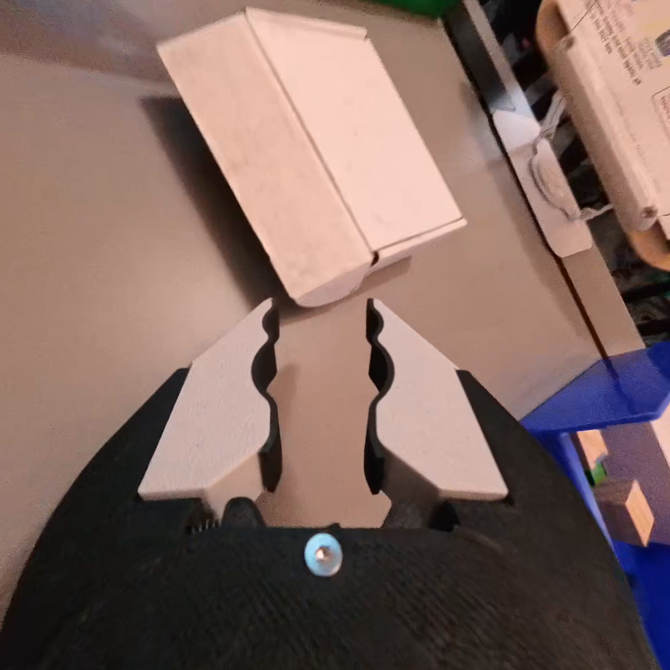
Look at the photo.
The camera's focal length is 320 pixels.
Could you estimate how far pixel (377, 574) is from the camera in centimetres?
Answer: 4.8 cm
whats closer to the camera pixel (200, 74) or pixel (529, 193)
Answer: pixel (200, 74)
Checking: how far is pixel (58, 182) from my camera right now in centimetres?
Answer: 14.9 cm
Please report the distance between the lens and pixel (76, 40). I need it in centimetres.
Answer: 17.0 cm
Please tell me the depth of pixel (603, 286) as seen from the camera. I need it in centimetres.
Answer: 51.3 cm
